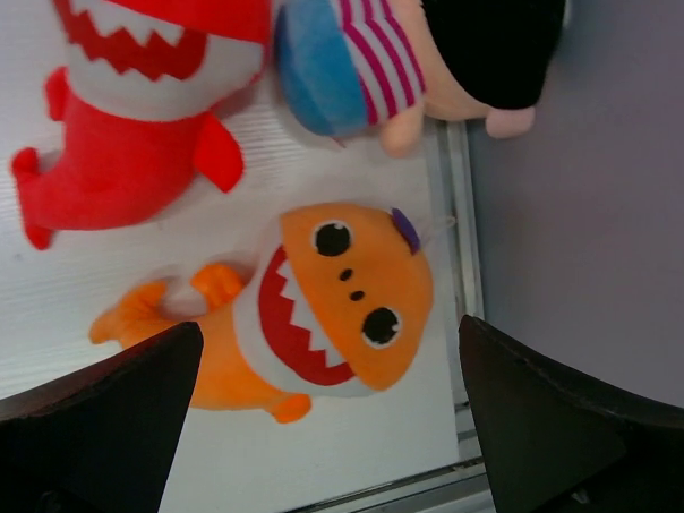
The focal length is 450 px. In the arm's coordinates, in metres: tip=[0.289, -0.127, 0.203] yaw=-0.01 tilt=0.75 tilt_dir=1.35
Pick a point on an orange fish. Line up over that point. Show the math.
Orange fish: pixel (327, 321)
Where the gripper would land: (301, 282)
Error right in the image ≈ 0.012 m
Error up in the image ≈ -0.020 m
Image right, in the arm's axes = (cos(yaw), sin(yaw)) = (cos(-0.01), sin(-0.01)) = (1.000, -0.010)
Image up, in the arm's axes = (-sin(yaw), cos(yaw)) = (0.010, 1.000)
Move = error right * image right + error up * image up = 0.012 * (1.000, -0.010) + (-0.020) * (0.010, 1.000) = (0.012, -0.020) m
Goal = tip + move = (0.289, -0.127) + (0.012, -0.020) = (0.301, -0.147) m
Distance to move = sqrt(0.012^2 + (-0.020)^2) = 0.023 m
Already lined up (within 0.02 m)? 0.023 >= 0.02, so no
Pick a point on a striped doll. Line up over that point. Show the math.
Striped doll: pixel (350, 75)
Where the gripper would land: (301, 282)
Error right in the image ≈ 0.029 m
Error up in the image ≈ 0.109 m
Image right, in the arm's axes = (cos(yaw), sin(yaw)) = (cos(-0.01), sin(-0.01)) = (1.000, -0.010)
Image up, in the arm's axes = (-sin(yaw), cos(yaw)) = (0.010, 1.000)
Move = error right * image right + error up * image up = 0.029 * (1.000, -0.010) + 0.109 * (0.010, 1.000) = (0.030, 0.109) m
Goal = tip + move = (0.289, -0.127) + (0.030, 0.109) = (0.319, -0.018) m
Distance to move = sqrt(0.030^2 + 0.109^2) = 0.113 m
Already lined up (within 0.02 m)? 0.113 >= 0.02, so no
